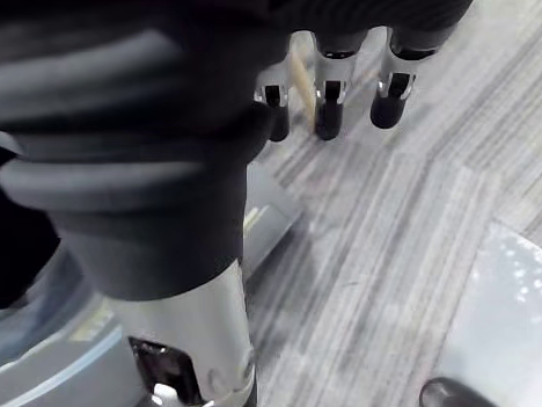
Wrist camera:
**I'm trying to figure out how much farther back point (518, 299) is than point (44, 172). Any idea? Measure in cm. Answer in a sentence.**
Taking point (44, 172) as the reference, point (518, 299) is farther away by 44.3cm.

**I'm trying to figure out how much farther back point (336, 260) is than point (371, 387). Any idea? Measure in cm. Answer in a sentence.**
Taking point (371, 387) as the reference, point (336, 260) is farther away by 8.3cm.

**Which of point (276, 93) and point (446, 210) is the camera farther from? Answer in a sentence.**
From the camera's viewpoint, the farther of point (276, 93) and point (446, 210) is point (446, 210).

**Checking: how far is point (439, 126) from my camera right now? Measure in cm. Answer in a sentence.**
The estimated depth of point (439, 126) from the camera is 61.8cm.

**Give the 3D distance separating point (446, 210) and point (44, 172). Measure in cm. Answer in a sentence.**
distance from point (446, 210) to point (44, 172) is roughly 60.6cm

